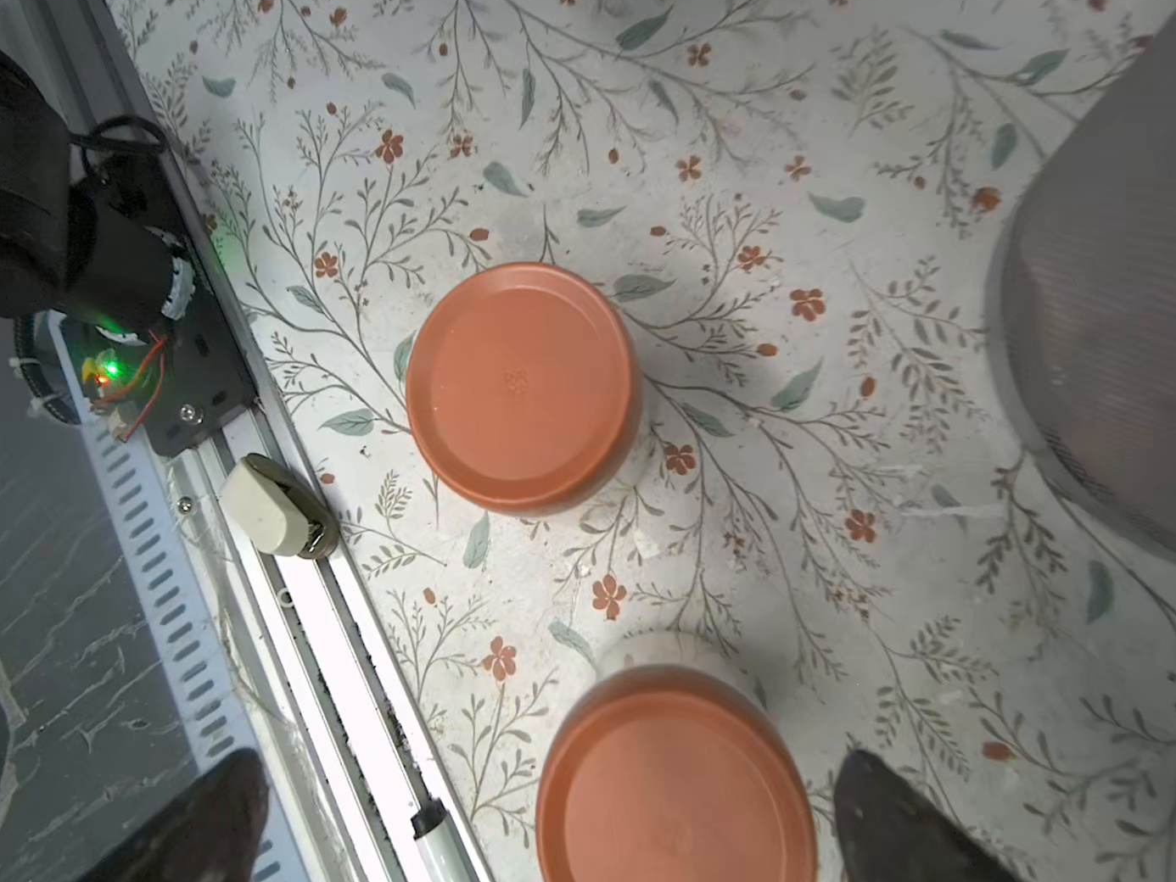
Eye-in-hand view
> How wide is the terracotta lid @ (523, 375) from the gripper's point of view (cm)? Answer in JSON.
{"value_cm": 8.2}
> Depth to the terracotta lid @ (523, 375), please. Use cm. Answer in JSON.
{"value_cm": 19.5}
